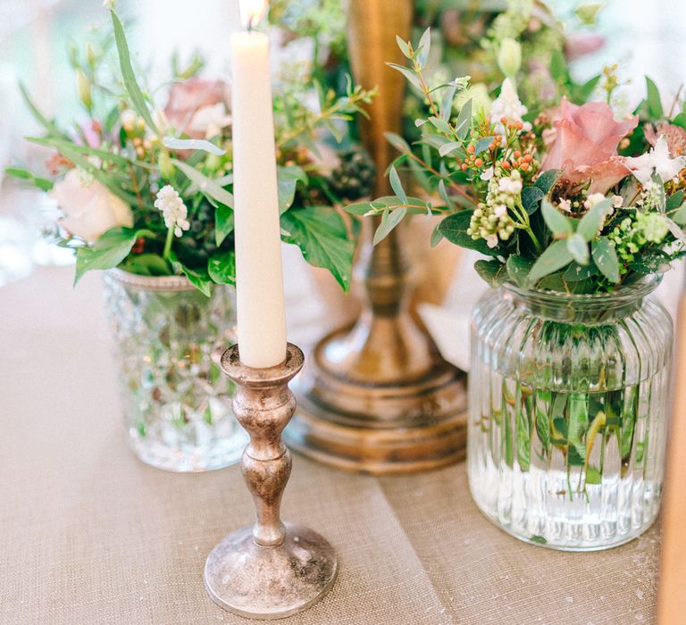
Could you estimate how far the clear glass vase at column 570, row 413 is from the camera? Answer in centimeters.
68.0 centimeters
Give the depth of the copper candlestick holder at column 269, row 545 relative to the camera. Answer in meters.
0.681 meters
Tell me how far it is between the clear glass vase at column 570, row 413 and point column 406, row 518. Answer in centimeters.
12.3 centimeters
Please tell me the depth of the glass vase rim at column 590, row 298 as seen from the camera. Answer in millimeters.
651 millimeters
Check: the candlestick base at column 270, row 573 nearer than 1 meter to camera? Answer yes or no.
yes
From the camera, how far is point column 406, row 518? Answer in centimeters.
74.1 centimeters
